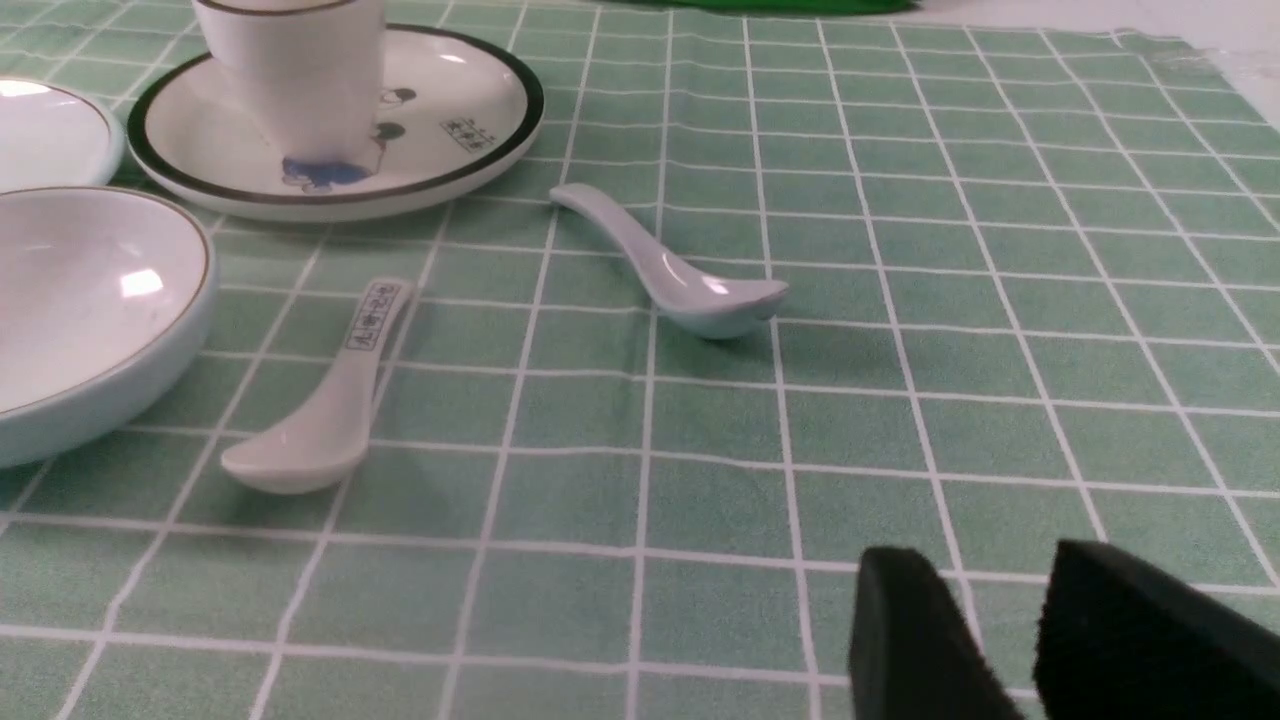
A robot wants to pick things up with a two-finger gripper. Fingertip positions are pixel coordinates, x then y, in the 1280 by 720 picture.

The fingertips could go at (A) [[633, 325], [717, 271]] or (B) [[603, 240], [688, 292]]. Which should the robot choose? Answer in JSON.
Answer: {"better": "A", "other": "too_narrow"}

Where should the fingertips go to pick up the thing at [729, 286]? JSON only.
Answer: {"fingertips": [[603, 282], [679, 249]]}

